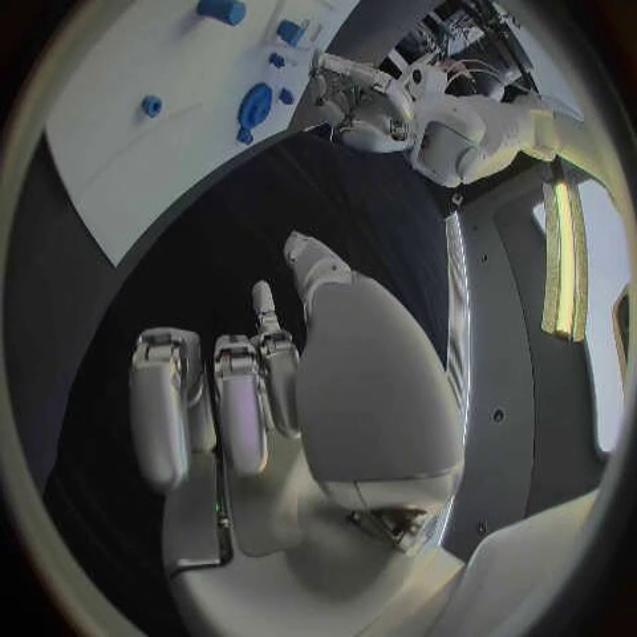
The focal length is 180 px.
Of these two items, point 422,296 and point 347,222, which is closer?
point 347,222

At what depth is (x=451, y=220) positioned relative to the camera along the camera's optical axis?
6.491ft

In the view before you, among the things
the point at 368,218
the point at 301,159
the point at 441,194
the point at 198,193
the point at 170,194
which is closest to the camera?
the point at 170,194

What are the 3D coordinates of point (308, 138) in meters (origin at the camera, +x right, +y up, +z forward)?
(-0.032, 0.893, 0.897)

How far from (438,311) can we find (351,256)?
1089 millimetres

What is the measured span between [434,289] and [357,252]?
0.999 metres

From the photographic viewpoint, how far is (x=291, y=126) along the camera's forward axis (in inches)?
12.77

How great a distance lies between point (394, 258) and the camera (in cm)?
115.0

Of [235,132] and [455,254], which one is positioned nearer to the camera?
[235,132]

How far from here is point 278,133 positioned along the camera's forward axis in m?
0.301

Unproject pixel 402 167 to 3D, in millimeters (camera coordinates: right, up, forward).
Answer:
(1011, 1372, 1614)

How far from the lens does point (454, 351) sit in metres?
1.297

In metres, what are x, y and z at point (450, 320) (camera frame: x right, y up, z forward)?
(1.335, -0.015, 1.449)

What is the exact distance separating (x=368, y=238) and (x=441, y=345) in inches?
41.11

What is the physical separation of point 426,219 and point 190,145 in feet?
7.202

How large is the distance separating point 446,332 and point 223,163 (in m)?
1.869

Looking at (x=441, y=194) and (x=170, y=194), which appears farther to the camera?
(x=441, y=194)

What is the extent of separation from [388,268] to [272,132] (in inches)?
38.84

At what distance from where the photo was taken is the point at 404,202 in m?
1.414

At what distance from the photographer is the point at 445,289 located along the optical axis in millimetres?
1576

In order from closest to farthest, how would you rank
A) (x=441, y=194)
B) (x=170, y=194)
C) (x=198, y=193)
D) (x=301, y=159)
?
1. (x=170, y=194)
2. (x=198, y=193)
3. (x=301, y=159)
4. (x=441, y=194)

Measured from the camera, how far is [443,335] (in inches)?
55.11

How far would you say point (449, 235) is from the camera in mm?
1912
